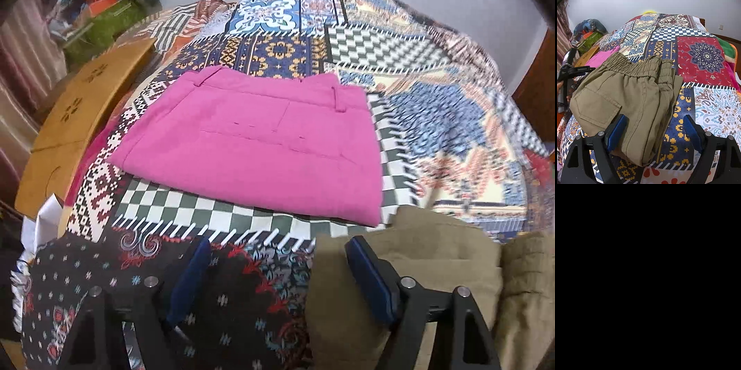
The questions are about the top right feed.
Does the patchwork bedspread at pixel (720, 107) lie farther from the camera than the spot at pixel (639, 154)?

yes

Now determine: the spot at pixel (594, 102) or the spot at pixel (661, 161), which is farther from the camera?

the spot at pixel (594, 102)

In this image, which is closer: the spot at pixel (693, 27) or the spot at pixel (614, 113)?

the spot at pixel (614, 113)

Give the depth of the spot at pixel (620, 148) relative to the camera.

8.9 centimeters

